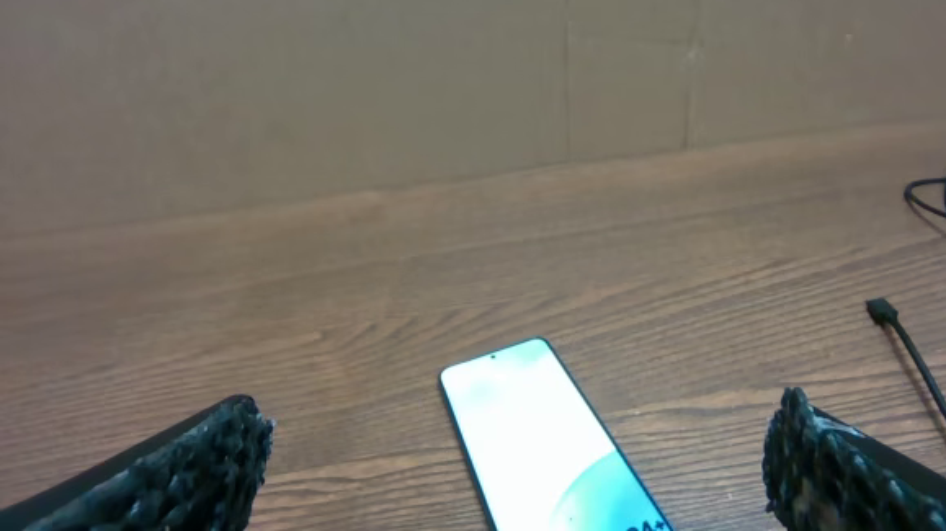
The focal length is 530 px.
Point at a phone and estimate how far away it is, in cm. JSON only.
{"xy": [557, 479], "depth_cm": 26.5}
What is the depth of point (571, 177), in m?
0.60
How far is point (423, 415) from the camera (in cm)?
31.7
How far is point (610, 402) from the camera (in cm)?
31.5
